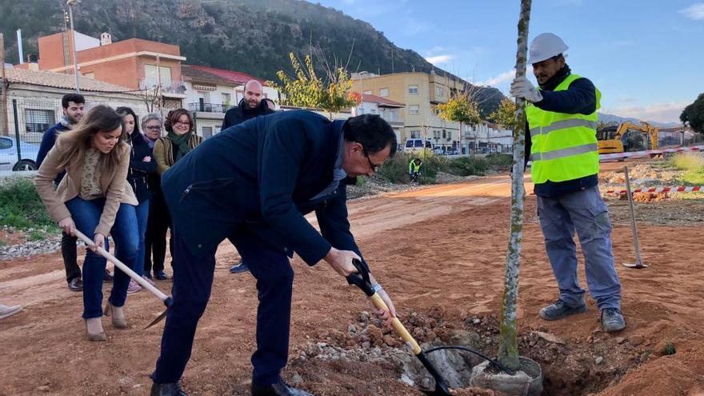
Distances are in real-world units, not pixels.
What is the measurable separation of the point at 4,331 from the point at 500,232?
7.02 metres

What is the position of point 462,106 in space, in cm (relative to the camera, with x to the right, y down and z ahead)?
(698, -575, 3325)

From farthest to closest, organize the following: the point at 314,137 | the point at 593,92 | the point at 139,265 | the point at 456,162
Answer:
the point at 456,162, the point at 139,265, the point at 593,92, the point at 314,137

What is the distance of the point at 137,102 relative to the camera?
29906mm

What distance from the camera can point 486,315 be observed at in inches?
171

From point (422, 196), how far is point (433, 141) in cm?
4303

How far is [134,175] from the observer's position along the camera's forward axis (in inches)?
194

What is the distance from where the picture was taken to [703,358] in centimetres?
307

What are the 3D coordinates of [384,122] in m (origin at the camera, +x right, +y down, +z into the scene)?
(0.14, -0.32, 2.26)

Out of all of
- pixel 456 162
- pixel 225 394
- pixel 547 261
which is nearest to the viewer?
pixel 225 394

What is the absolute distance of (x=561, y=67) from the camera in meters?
3.78

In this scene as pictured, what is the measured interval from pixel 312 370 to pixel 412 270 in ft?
9.82

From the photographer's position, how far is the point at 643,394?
275 centimetres

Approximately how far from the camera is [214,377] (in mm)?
3020

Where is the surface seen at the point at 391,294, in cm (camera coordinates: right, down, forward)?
(38, 93, 506)

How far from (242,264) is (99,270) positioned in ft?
7.82

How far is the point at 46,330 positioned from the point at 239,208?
2.37m

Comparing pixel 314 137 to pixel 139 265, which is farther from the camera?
pixel 139 265

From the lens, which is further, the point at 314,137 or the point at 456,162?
the point at 456,162

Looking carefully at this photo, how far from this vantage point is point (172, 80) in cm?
4050

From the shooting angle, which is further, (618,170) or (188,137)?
(618,170)

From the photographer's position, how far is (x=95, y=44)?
149ft

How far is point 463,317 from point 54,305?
349 centimetres
